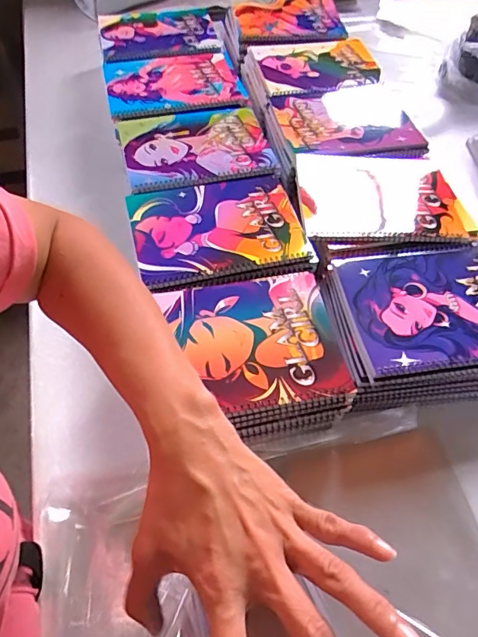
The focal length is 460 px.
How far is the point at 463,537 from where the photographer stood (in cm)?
44.4

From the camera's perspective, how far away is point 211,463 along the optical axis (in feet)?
0.822

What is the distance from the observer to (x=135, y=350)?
282 mm

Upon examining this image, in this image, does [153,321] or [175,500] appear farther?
[153,321]

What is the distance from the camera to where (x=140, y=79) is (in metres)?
0.700

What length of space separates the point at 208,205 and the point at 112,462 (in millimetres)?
315

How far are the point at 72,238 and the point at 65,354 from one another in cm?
24.9

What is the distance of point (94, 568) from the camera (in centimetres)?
41.5

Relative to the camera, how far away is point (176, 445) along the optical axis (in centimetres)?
25.3

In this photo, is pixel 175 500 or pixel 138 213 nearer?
pixel 175 500

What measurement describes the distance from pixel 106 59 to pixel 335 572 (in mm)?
801

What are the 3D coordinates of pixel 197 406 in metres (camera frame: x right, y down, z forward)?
(-0.024, 0.052, 0.267)

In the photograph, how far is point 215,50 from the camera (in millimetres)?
751

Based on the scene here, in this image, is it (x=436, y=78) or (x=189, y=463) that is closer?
(x=189, y=463)

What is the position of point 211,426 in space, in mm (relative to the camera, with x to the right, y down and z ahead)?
(-15, 62, 261)

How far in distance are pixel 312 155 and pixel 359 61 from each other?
0.255 meters

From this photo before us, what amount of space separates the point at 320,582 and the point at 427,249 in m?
0.424

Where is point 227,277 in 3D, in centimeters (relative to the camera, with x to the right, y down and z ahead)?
(-1.2, -4.5, 50.8)

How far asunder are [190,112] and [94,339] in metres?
0.466

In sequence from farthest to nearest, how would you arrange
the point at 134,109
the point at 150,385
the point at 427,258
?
the point at 134,109, the point at 427,258, the point at 150,385

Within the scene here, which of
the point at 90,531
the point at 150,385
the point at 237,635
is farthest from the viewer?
the point at 90,531

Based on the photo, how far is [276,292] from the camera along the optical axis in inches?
19.33

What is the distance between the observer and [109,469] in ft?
1.515
